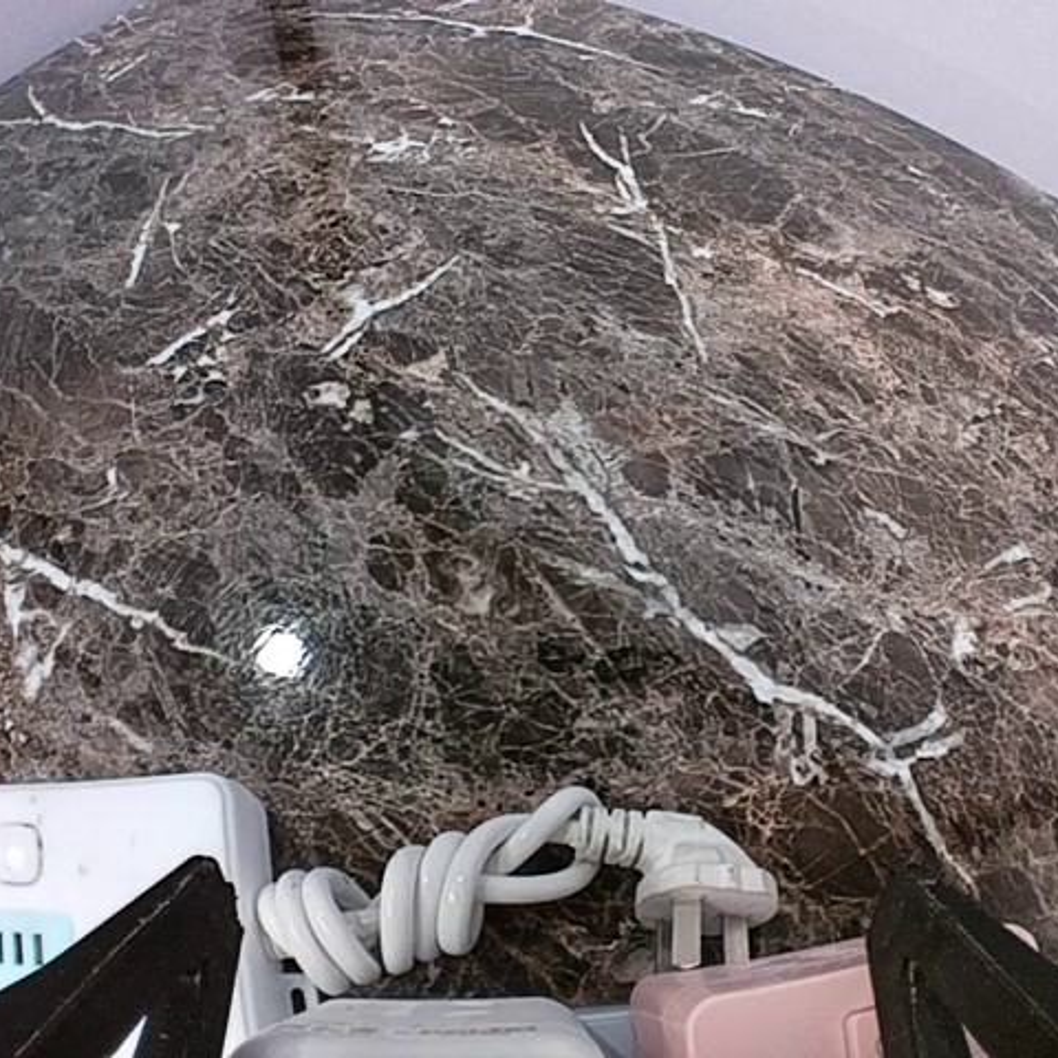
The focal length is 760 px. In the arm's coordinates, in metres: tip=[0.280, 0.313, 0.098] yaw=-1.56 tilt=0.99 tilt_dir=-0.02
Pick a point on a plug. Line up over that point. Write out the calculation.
Plug: at (699, 891)
Going straight down, the gripper lands at: (540, 927)
Error right in the image ≈ 0.033 m
Error up in the image ≈ 0.007 m
Image right, in the arm's axes = (cos(yaw), sin(yaw)) = (cos(-1.56), sin(-1.56)) = (0.011, -1.000)
Image up, in the arm's axes = (-sin(yaw), cos(yaw)) = (1.000, 0.011)
Move = error right * image right + error up * image up = 0.033 * (0.011, -1.000) + 0.007 * (1.000, 0.011) = (0.007, -0.033) m
New position = tip + move = (0.280, 0.313) + (0.007, -0.033) = (0.287, 0.280) m
Distance to move = sqrt(0.007^2 + (-0.033)^2) = 0.034 m
Lined up before moving (within 0.02 m)? 0.034 >= 0.02, so no
